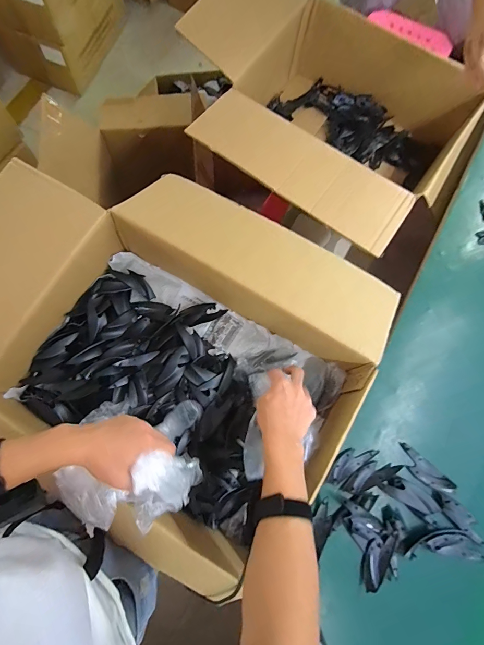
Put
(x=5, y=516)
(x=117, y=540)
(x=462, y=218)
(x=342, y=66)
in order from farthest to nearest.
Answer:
(x=342, y=66)
(x=462, y=218)
(x=117, y=540)
(x=5, y=516)

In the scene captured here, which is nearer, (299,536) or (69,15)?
(299,536)

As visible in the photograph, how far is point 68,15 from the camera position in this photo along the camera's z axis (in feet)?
4.49

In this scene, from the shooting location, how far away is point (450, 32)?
3.817 feet

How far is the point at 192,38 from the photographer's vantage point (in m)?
0.82

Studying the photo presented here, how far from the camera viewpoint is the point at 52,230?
0.62m

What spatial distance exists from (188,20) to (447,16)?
822mm

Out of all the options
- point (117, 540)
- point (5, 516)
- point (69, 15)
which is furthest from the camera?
point (69, 15)

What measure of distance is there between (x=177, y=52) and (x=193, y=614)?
256.2 cm

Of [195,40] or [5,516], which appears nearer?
[5,516]

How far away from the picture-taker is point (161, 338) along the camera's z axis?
630mm

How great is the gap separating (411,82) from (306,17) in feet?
1.08

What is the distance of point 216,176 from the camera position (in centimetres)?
122.3

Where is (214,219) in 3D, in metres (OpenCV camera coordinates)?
(-0.057, -0.195, 0.667)

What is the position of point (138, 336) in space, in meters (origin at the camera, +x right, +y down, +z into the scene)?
(-0.198, 0.028, 0.624)

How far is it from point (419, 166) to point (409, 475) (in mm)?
890

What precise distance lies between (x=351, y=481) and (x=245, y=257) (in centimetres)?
43.5

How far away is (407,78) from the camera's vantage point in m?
1.01

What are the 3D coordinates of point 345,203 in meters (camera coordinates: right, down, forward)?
(0.214, -0.251, 0.772)

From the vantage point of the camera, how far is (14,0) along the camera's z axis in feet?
4.24

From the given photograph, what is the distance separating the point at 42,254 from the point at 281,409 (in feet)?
1.77

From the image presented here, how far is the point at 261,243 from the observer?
652 mm

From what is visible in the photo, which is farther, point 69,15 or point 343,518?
point 69,15
